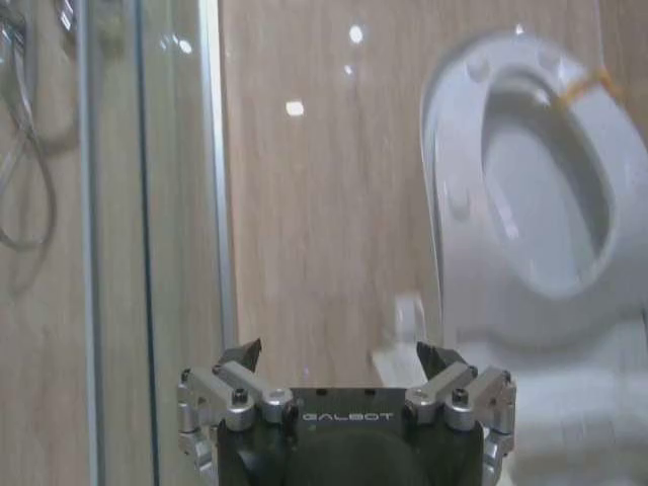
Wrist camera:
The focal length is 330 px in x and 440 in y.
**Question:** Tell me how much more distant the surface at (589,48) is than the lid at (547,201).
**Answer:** 26.5 cm

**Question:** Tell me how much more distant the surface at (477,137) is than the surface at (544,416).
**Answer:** 8.6 cm

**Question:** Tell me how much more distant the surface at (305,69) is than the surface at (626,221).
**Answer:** 33.2 cm

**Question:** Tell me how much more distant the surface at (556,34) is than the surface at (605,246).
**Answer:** 34.9 cm

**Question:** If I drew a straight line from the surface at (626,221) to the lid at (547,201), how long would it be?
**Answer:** 11.1 cm

